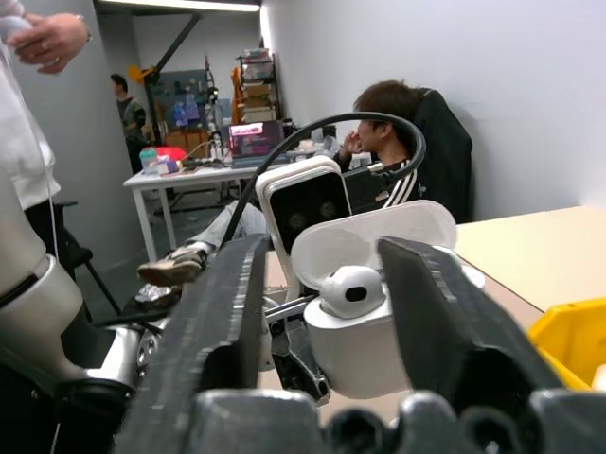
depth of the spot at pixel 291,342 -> The spot at pixel 291,342 sits about 148 millimeters away.
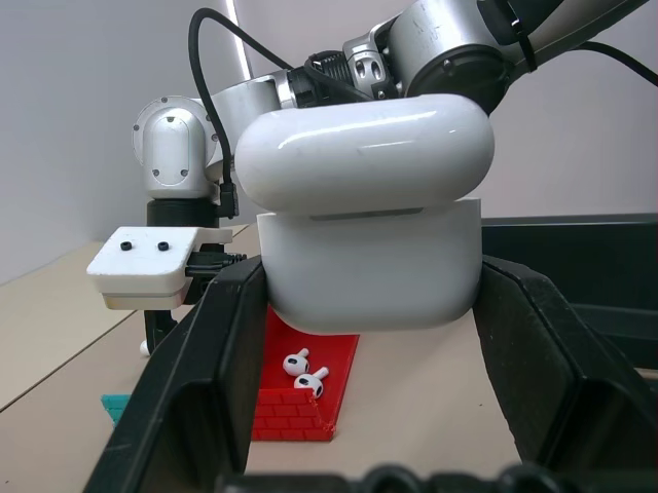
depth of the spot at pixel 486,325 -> The spot at pixel 486,325 sits about 89 millimeters away.
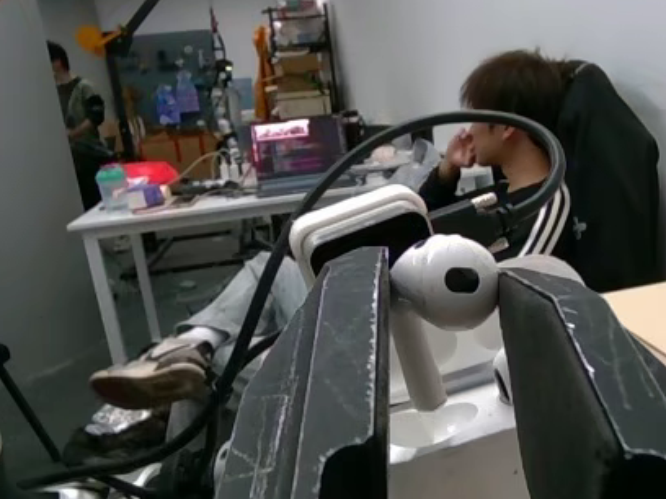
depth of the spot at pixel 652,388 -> The spot at pixel 652,388 sits about 63 millimeters away.
